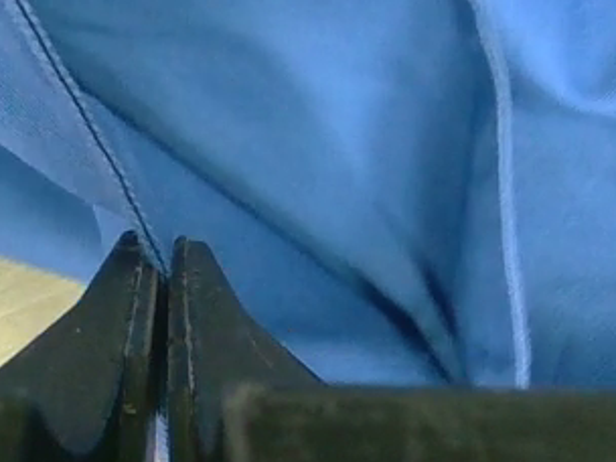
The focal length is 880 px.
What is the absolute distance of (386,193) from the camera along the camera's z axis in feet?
0.78

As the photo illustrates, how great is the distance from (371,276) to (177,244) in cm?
11.9

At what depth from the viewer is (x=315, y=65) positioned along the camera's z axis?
0.717 feet

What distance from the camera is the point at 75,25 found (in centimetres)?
21.2

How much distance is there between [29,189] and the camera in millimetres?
247

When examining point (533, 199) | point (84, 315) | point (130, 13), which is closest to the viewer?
point (84, 315)

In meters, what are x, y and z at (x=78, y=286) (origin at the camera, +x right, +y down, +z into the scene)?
(-0.079, 0.019, 0.296)

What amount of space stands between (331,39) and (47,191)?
9.5cm

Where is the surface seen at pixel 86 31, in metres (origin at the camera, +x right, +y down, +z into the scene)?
(-0.056, -0.050, 0.213)

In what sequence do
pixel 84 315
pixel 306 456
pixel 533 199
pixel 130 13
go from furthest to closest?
1. pixel 533 199
2. pixel 130 13
3. pixel 84 315
4. pixel 306 456

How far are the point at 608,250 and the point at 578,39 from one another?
72mm

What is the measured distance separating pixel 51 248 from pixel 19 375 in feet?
0.58

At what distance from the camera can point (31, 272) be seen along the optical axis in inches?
11.53

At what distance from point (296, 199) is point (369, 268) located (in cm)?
2.9

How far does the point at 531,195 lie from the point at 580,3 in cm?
5.5

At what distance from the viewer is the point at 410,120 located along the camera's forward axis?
0.23 meters

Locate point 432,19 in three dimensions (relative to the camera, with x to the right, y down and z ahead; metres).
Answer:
(0.029, -0.051, 0.213)

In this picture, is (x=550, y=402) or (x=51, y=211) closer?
(x=550, y=402)

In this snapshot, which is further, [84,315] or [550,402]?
[84,315]

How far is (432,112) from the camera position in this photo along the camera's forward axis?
0.23 meters

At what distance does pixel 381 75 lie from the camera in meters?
0.22

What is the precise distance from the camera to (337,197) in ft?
0.77
